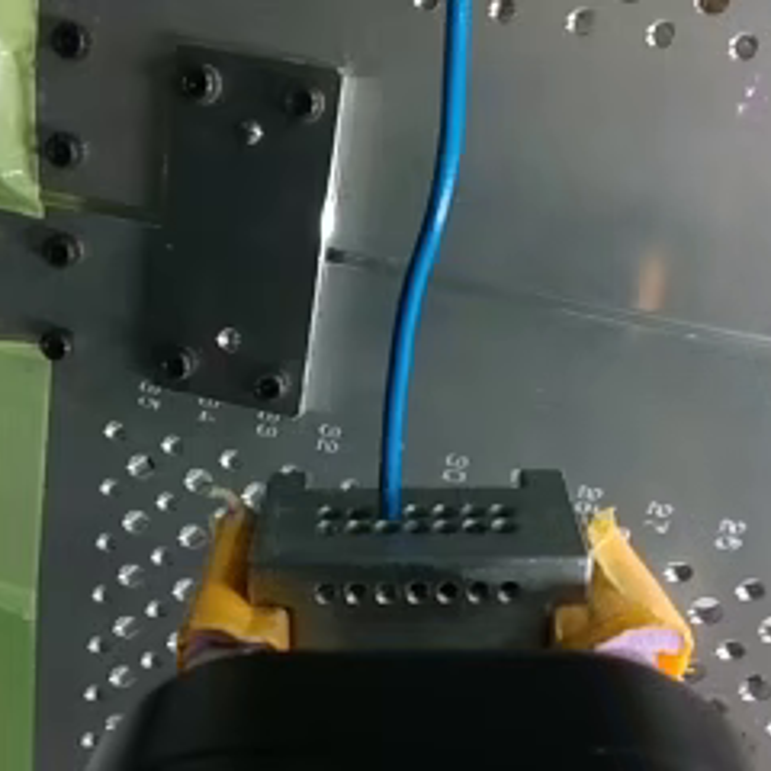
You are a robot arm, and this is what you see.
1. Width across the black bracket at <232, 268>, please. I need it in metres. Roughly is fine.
0.05 m
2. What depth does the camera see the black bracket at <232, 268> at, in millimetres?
282 mm
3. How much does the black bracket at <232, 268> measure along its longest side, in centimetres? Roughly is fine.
10 cm
